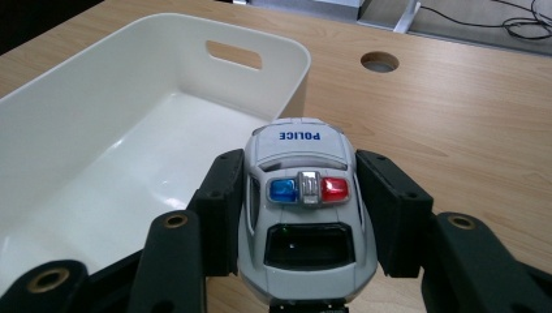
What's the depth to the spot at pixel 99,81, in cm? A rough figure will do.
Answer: 28
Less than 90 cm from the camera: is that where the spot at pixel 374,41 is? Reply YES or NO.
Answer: YES
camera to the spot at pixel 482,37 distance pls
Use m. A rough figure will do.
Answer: 1.50
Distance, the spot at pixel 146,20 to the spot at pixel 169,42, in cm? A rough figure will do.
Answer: 3
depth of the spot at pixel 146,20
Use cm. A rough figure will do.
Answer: 29
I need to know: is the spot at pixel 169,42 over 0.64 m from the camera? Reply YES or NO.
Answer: NO
